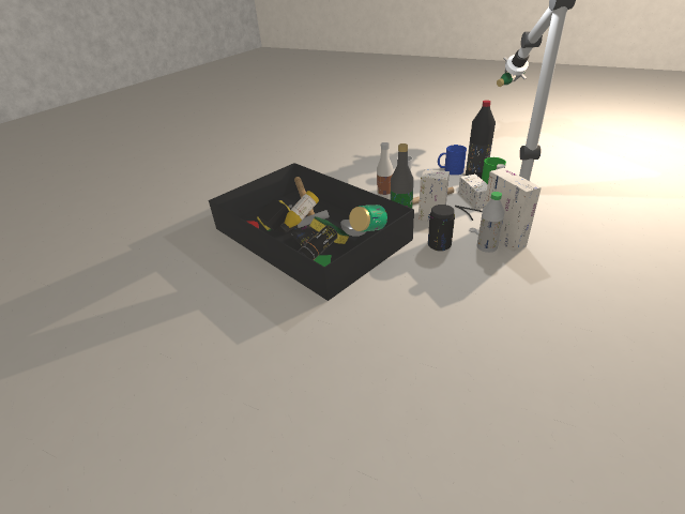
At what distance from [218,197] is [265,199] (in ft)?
0.698

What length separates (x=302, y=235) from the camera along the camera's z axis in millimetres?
1379

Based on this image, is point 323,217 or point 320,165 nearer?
point 323,217

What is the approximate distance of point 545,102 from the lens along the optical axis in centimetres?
140.6

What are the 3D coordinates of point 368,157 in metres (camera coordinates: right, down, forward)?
(0.125, -0.473, 1.968)

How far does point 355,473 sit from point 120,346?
0.703 meters

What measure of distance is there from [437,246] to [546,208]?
50.2 cm

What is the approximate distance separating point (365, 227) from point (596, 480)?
2.689 ft

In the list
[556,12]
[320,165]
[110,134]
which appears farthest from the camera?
[110,134]

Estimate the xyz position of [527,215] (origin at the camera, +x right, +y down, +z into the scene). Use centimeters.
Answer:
(55.8, -12.4, 124.4)

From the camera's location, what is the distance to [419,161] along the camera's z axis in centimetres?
190.4

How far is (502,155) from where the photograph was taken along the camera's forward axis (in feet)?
6.224

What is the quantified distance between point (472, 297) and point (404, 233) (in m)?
0.310

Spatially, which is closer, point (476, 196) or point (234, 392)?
point (234, 392)

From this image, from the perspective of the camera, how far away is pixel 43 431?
89.8 centimetres

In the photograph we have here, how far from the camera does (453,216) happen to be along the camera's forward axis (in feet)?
4.187

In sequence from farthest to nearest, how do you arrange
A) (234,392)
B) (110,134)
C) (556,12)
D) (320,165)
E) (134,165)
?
(110,134) → (134,165) → (320,165) → (556,12) → (234,392)

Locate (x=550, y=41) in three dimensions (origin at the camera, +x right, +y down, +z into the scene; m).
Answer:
(0.659, -0.682, 1.303)

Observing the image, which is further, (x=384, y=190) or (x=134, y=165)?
(x=134, y=165)

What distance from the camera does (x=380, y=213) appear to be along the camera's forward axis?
1304 millimetres

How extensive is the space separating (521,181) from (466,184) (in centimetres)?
34.1

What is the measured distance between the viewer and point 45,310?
1.220 metres

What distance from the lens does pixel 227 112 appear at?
8.787 feet
